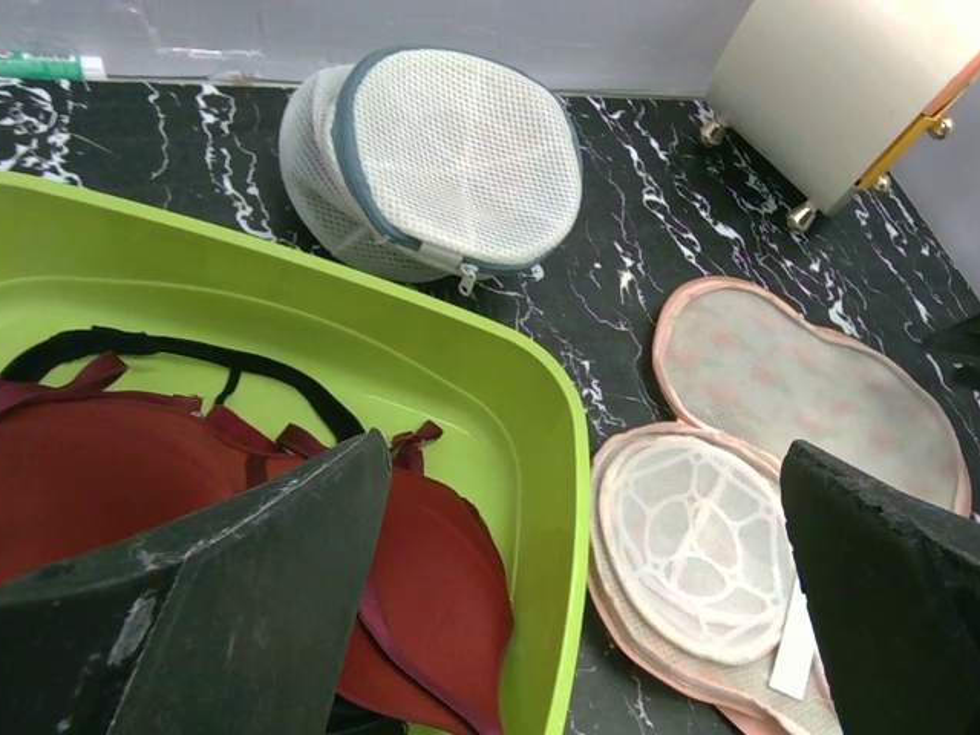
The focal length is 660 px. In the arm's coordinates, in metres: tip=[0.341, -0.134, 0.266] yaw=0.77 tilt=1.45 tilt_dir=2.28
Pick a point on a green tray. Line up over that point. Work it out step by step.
Green tray: at (75, 259)
Going straight down, the gripper lands at: (406, 629)
Gap right in the picture ≈ -0.195 m
Gap up in the picture ≈ 0.167 m
Picture right, in the arm's axes = (cos(yaw), sin(yaw)) = (cos(0.77), sin(0.77)) = (0.718, 0.696)
Picture up, in the arm's axes = (-sin(yaw), cos(yaw)) = (-0.696, 0.718)
Move = gap right · picture right + gap up · picture up = -0.195 · (0.718, 0.696) + 0.167 · (-0.696, 0.718) = (-0.256, -0.016) m
New position = tip + move = (0.341, -0.134) + (-0.256, -0.016) = (0.085, -0.150) m
Distance to move = √((-0.256)² + (-0.016)²) = 0.256 m
Lined up already (within 0.02 m)? 0.256 ≥ 0.02, so no
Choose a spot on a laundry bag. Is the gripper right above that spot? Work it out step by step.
Laundry bag: at (427, 152)
Going straight down, the gripper lands at: (406, 629)
Gap right in the picture ≈ -0.037 m, after correcting for the viewing angle (in raw pixels, the point is right of the landing spot)
Gap up in the picture ≈ 0.260 m
Picture right, in the arm's axes = (cos(yaw), sin(yaw)) = (cos(0.77), sin(0.77)) = (0.718, 0.696)
Picture up, in the arm's axes = (-sin(yaw), cos(yaw)) = (-0.696, 0.718)
Move = gap right · picture right + gap up · picture up = -0.037 · (0.718, 0.696) + 0.260 · (-0.696, 0.718) = (-0.208, 0.161) m
New position = tip + move = (0.341, -0.134) + (-0.208, 0.161) = (0.133, 0.027) m
Distance to move = √((-0.208)² + 0.161²) = 0.263 m
Lined up (within 0.02 m)? 0.263 ≥ 0.02, so no
